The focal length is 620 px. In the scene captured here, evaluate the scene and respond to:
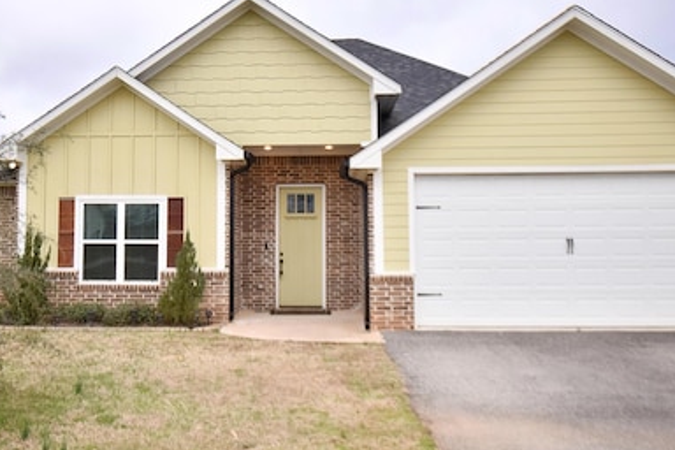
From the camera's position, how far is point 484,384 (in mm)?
7164

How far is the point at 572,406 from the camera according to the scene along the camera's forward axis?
6.40 m

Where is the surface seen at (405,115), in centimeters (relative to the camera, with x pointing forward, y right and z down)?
(1349, 143, -238)

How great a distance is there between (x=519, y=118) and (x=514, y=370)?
14.6 ft

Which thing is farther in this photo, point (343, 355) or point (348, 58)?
point (348, 58)

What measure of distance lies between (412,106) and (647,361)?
736cm

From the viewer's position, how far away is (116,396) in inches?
243

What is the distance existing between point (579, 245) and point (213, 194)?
627cm

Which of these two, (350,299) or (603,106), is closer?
(603,106)

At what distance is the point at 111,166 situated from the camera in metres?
11.2

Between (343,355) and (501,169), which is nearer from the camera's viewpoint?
(343,355)

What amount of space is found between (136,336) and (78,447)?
503 cm

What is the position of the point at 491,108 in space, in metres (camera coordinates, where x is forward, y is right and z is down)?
(10.45, 2.52, -1.94)

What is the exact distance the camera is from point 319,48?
12.2m

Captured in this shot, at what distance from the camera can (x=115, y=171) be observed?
36.6ft

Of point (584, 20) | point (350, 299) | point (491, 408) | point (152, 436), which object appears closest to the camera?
point (152, 436)

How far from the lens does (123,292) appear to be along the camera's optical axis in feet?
36.4

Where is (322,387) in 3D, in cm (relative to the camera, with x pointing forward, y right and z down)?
(673, -17, 174)

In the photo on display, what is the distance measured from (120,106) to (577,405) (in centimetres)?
890

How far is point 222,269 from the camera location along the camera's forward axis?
11.1 metres

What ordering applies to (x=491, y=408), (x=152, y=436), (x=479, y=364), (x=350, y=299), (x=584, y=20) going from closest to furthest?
(x=152, y=436)
(x=491, y=408)
(x=479, y=364)
(x=584, y=20)
(x=350, y=299)

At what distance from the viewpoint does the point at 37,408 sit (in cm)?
567

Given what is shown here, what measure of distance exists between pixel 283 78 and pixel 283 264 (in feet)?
12.5
